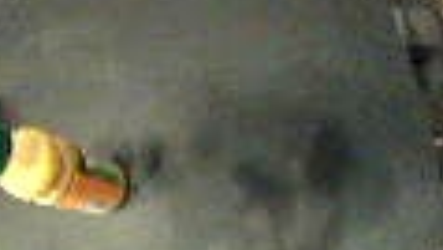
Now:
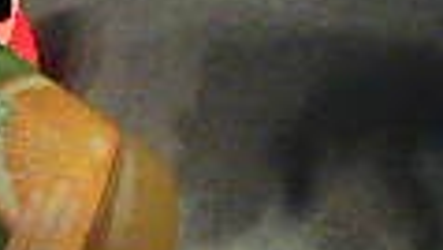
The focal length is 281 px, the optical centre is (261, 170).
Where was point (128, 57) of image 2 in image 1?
[32, 116]
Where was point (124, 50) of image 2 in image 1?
[30, 111]
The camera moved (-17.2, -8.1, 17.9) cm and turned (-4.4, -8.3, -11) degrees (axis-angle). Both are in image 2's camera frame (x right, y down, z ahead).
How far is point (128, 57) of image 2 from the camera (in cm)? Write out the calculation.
Same point in image 1: (32, 116)
Lens distortion: too large to triangulate
Depth ≈ 25.1 cm
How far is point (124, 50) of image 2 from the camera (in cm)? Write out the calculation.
Same point in image 1: (30, 111)
Lens distortion: too large to triangulate
Depth ≈ 25.4 cm
